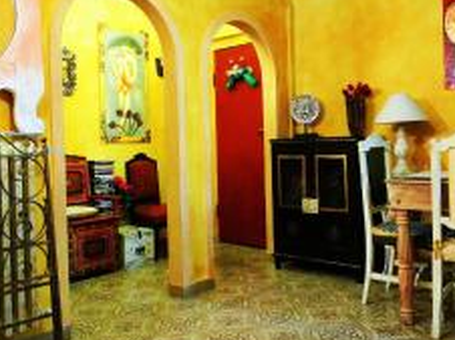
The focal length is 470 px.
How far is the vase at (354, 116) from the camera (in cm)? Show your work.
Endpoints: (355, 98), (358, 139)
Actual size ≈ 36.3 cm
Size in the image = √((358 - 355)² + (139 - 98)²) = 41 px
Distance = focal length · actual size / size in the image = 470 · 36.3 / 41 = 416.1 cm
